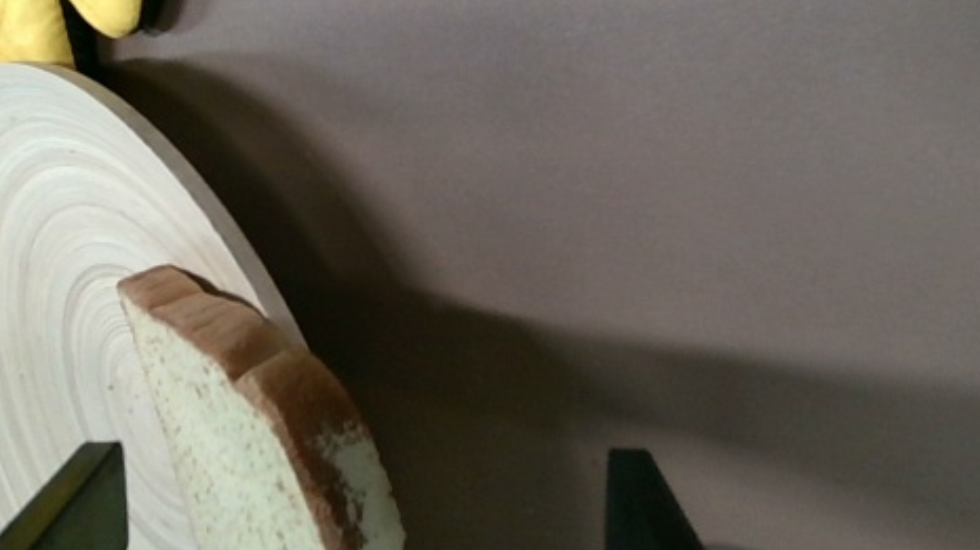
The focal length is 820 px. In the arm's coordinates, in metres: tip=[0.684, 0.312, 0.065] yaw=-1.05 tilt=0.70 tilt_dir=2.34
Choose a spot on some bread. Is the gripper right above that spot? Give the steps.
Bread: at (291, 513)
Going straight down, the gripper lands at: (531, 349)
Offset right in the picture ≈ -0.025 m
Offset up in the picture ≈ -0.023 m
Picture right, in the arm's axes = (cos(yaw), sin(yaw)) = (cos(-1.05), sin(-1.05)) = (0.498, -0.867)
Picture up, in the arm's axes = (-sin(yaw), cos(yaw)) = (0.867, 0.498)
Move = offset right × picture right + offset up × picture up = -0.025 × (0.498, -0.867) + (-0.023) × (0.867, 0.498) = (-0.032, 0.010) m
Target = tip + move = (0.684, 0.312) + (-0.032, 0.010) = (0.652, 0.322) m
Distance to move = √((-0.032)² + 0.010²) = 0.034 m
Lined up (within 0.02 m)? 0.034 ≥ 0.02, so no
